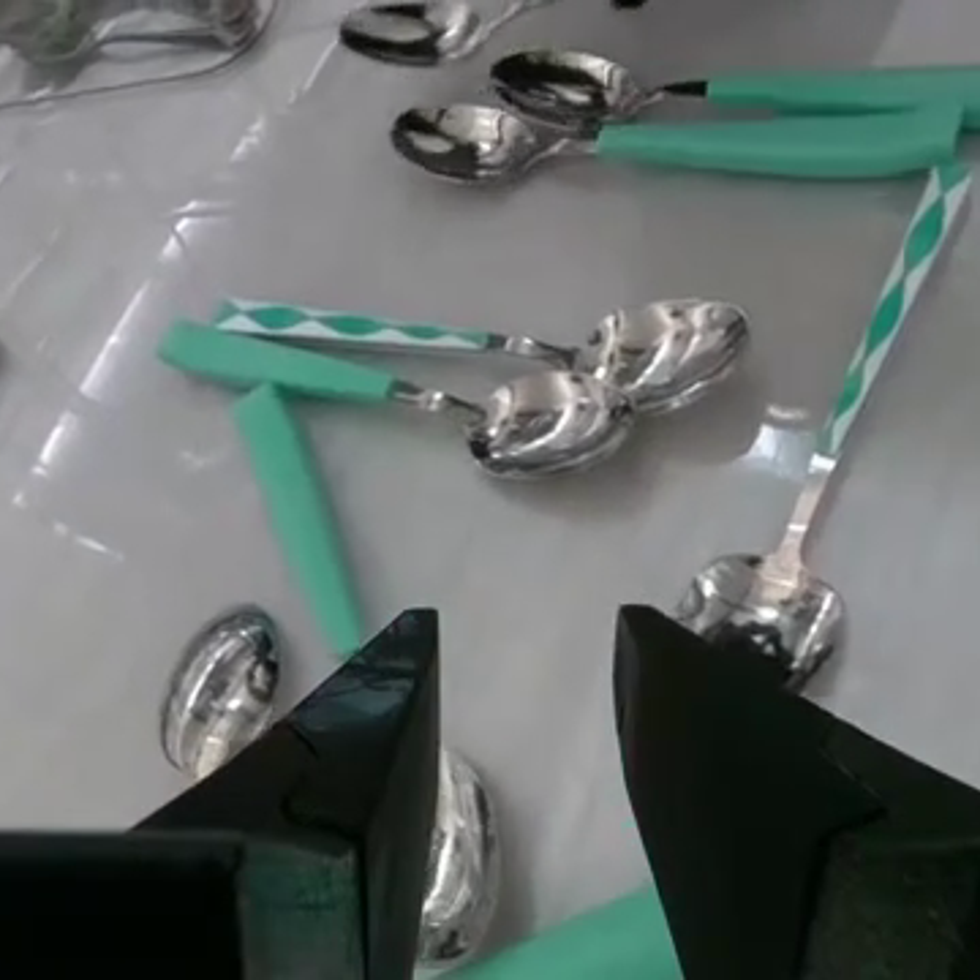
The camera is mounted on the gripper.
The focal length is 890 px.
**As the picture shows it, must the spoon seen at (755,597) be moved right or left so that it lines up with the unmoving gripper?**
Left.

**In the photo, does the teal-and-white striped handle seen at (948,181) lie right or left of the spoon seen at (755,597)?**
Right.

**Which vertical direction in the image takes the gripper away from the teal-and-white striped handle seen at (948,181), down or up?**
Down.

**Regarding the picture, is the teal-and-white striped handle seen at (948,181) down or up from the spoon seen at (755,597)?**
Up.

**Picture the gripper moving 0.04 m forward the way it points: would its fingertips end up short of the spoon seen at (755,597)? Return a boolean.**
True

